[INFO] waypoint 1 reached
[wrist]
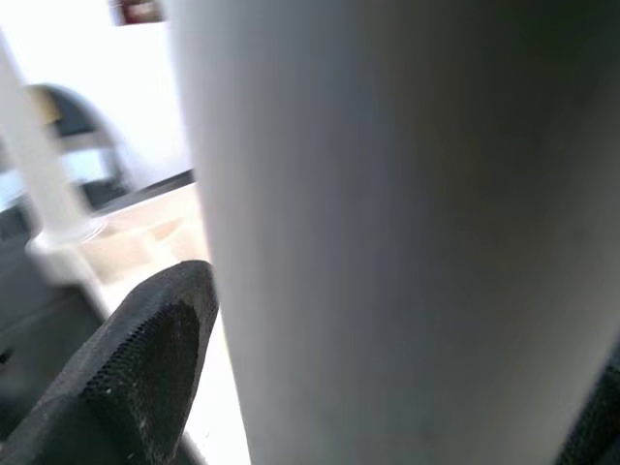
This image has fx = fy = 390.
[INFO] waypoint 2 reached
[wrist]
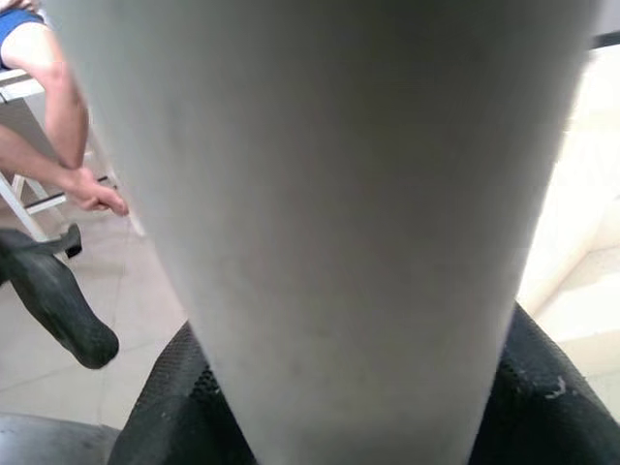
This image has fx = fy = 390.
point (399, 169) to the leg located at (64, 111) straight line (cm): 108
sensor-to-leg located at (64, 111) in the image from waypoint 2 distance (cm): 91
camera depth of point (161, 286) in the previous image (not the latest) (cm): 8
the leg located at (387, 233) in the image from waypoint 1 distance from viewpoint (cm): 5
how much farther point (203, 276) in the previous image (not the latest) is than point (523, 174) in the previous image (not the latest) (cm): 4
